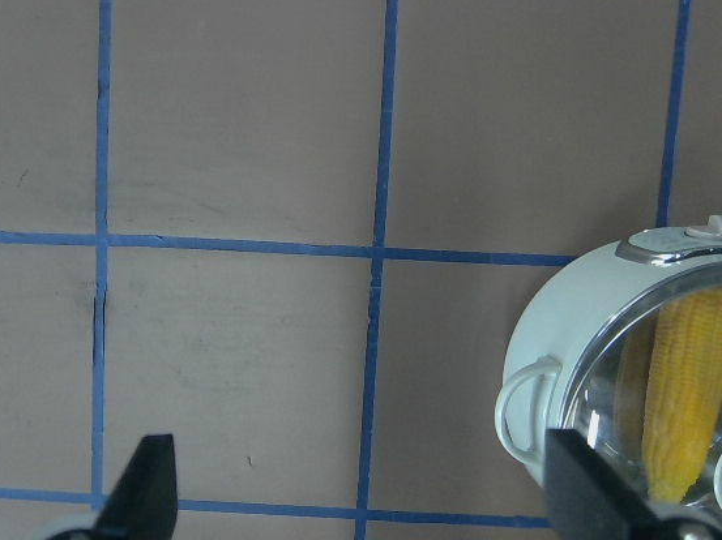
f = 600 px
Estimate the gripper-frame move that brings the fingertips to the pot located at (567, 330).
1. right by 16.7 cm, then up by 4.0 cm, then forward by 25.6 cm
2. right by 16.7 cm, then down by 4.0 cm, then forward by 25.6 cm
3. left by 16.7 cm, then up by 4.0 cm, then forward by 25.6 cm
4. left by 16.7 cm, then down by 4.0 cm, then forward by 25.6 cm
2
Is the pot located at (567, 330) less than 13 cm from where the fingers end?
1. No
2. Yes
1
